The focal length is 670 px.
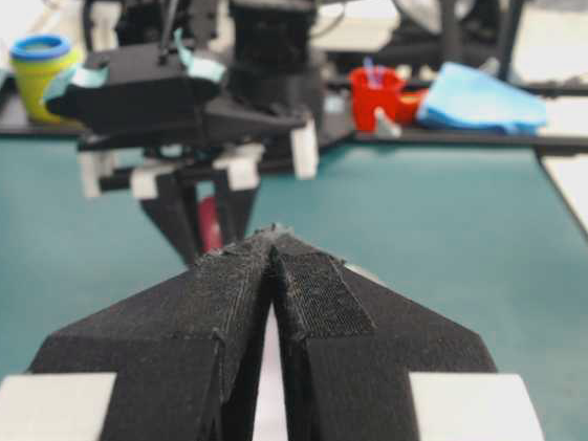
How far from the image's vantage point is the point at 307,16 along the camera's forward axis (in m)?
0.610

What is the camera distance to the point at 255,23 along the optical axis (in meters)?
0.613

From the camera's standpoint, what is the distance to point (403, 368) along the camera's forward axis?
6.0 centimetres

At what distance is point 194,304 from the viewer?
75 mm

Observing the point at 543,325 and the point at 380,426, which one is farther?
the point at 543,325

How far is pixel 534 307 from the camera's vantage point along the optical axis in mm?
505

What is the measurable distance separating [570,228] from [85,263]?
41.6 centimetres

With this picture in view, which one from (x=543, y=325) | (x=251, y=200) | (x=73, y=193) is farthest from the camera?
(x=73, y=193)

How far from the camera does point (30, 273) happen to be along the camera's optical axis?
0.520 metres

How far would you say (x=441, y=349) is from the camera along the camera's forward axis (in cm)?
6.3

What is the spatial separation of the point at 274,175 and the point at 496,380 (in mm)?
588

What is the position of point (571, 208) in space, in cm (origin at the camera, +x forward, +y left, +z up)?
(63.1, -25.9, 1.1)

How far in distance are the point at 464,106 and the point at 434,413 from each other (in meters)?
0.768

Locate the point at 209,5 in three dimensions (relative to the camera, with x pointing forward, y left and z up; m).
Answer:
(0.367, 0.047, 0.119)

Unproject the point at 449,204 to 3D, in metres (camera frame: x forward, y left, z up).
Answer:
(0.624, -0.143, 0.015)

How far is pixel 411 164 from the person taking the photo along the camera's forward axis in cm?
69.0

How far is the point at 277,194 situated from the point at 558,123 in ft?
1.337

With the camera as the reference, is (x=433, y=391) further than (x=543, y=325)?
No

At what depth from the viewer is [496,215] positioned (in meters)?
0.609

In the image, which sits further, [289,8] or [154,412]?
[289,8]

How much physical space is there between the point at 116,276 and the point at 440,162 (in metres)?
0.352

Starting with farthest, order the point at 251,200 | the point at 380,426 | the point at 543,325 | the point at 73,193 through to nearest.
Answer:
the point at 73,193, the point at 543,325, the point at 251,200, the point at 380,426
